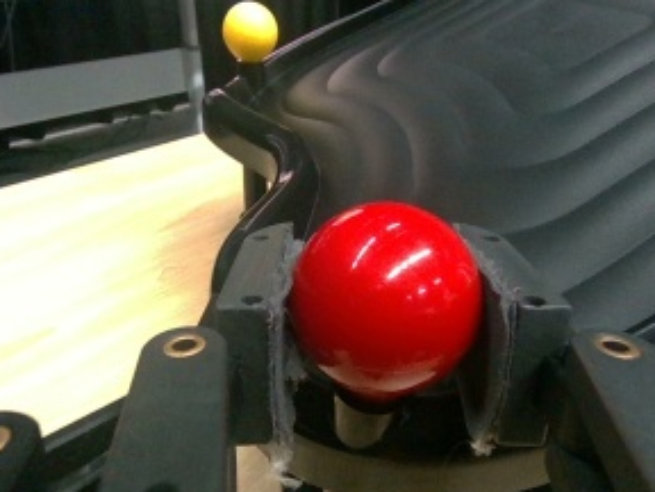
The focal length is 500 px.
Question: Looking at this photo, what's the depth of the spot at (44, 231)?
[A] 184 millimeters
[B] 97 millimeters
[C] 51 millimeters
[D] 349 millimeters
Answer: [D]

Question: Which has more distance from the camera: the spot at (192, 187) or the spot at (417, 322)?
[A] the spot at (192, 187)
[B] the spot at (417, 322)
Answer: [A]

Question: Quick one: the spot at (7, 103) or the spot at (10, 313), which is farther out from the camera?
[A] the spot at (10, 313)
[B] the spot at (7, 103)
Answer: [B]

Question: The spot at (410, 438) — depth?
[A] 106 millimeters
[B] 57 millimeters
Answer: [A]

Question: I'd like the distance from the camera to the spot at (253, 310).
[A] 165 millimeters
[B] 75 millimeters
Answer: [B]

Question: Could you tell me how far apart the spot at (192, 187) and the spot at (253, 310) really are?
[A] 356 millimeters
[B] 745 millimeters
Answer: [A]

